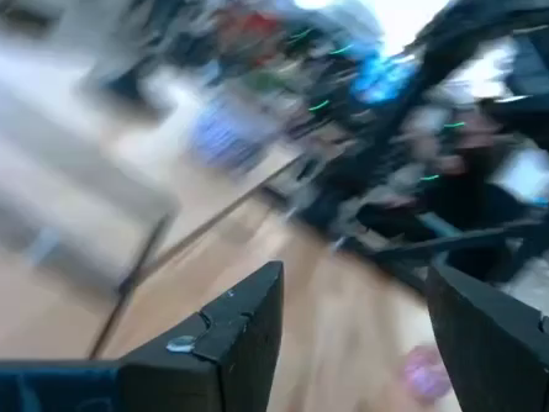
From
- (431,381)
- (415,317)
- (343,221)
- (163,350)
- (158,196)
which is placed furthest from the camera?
(343,221)

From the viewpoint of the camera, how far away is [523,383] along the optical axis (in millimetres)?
58

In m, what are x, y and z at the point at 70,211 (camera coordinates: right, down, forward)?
(-0.086, 0.003, 0.179)

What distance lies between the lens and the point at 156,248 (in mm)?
188

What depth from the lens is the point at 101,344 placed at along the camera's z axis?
308 mm

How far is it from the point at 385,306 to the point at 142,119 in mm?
470

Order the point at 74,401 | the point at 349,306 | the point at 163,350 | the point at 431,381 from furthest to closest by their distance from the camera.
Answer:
1. the point at 349,306
2. the point at 431,381
3. the point at 163,350
4. the point at 74,401

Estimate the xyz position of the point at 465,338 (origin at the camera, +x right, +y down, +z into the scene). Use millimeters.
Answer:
(39, 27, 77)

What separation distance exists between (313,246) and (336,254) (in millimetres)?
51

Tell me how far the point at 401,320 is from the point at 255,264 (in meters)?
0.26

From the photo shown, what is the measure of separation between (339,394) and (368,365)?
80mm

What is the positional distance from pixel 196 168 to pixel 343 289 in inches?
14.87

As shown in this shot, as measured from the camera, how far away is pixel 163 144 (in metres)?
0.30

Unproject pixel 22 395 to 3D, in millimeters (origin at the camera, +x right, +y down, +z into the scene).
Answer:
(-22, 17, 38)

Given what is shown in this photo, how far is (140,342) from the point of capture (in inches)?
12.90

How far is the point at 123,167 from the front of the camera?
0.24 metres

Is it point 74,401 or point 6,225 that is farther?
point 6,225

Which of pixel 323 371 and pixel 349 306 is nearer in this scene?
pixel 323 371

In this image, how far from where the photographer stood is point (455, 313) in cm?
8.1

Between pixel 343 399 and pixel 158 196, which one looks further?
pixel 343 399

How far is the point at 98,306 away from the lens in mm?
337

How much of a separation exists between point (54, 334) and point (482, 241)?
2.239 ft

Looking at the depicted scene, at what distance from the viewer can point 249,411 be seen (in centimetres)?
7.5
